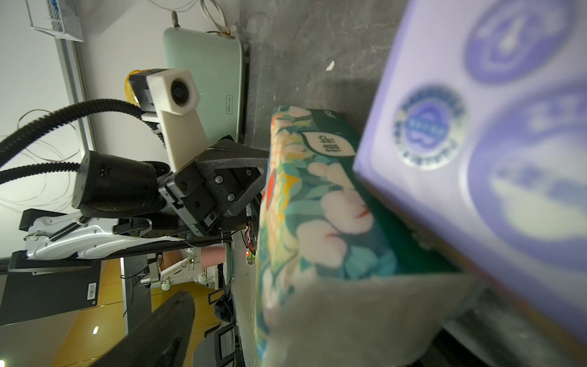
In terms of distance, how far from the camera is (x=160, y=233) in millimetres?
283

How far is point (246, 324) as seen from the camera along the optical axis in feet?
1.843

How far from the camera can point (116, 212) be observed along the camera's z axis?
0.223 meters

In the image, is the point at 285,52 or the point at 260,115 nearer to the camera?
the point at 285,52

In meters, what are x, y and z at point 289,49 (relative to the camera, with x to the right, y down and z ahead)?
(0.003, -0.151, 0.248)

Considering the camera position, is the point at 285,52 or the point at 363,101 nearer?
the point at 363,101

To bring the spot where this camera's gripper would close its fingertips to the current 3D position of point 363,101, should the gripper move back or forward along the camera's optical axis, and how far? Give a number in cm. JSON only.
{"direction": "forward", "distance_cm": 4.6}

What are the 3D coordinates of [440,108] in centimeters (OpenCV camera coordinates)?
(2.9, -1.3, 3.8)

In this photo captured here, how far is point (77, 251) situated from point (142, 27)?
0.515 metres

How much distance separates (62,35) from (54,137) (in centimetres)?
25.1

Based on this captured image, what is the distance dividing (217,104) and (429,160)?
47.7 cm

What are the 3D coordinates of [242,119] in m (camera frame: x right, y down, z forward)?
(-0.109, -0.144, 0.502)

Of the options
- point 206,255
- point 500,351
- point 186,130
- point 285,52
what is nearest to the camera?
point 500,351

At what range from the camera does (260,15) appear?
1.174ft

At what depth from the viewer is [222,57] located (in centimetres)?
42.1

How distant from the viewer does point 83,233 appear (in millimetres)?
295

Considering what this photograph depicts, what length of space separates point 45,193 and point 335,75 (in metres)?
0.819

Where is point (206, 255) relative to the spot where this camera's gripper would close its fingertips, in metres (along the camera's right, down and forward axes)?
(-0.319, 0.214, 0.710)

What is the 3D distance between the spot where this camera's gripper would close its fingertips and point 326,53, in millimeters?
180

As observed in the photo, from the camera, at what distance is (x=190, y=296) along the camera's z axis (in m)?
0.092

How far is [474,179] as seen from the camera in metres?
0.034

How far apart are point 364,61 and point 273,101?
19.4cm

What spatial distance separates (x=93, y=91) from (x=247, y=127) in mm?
422

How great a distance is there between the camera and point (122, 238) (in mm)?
347

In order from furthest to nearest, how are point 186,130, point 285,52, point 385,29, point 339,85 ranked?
point 285,52
point 186,130
point 339,85
point 385,29

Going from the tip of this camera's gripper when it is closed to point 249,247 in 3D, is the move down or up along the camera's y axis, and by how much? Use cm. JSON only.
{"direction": "down", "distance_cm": 7.2}

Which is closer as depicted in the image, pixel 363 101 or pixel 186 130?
pixel 363 101
